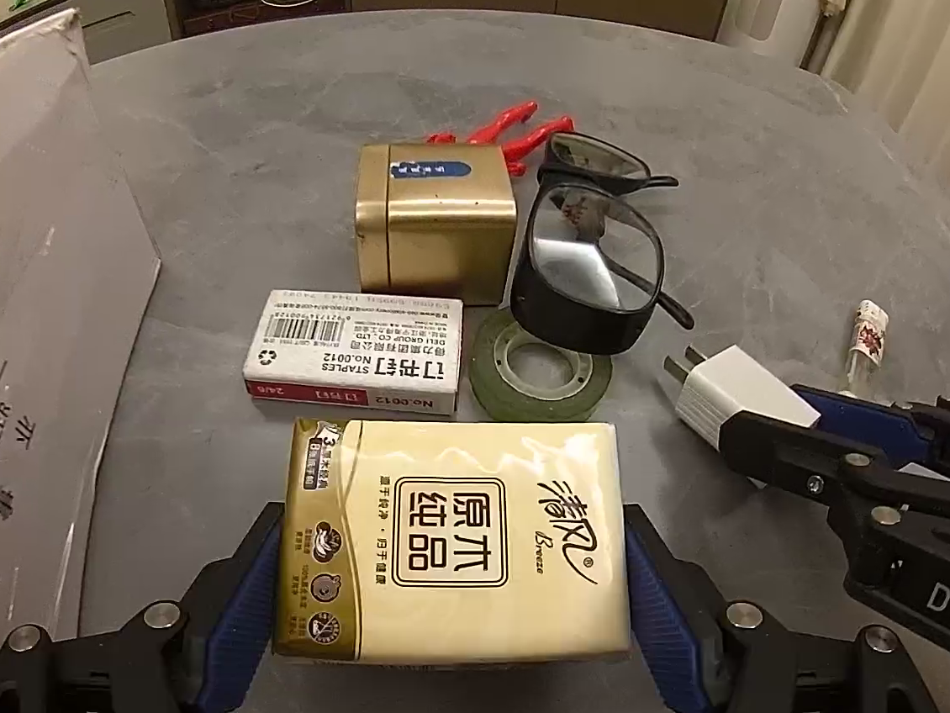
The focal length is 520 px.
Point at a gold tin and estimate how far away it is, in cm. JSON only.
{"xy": [433, 218], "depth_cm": 15.2}
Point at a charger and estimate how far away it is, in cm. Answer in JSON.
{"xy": [736, 394], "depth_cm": 14.4}
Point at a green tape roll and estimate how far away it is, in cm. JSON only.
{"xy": [542, 373], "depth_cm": 16.7}
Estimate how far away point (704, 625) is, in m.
0.070
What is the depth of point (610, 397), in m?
0.172
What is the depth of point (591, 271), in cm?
16.8
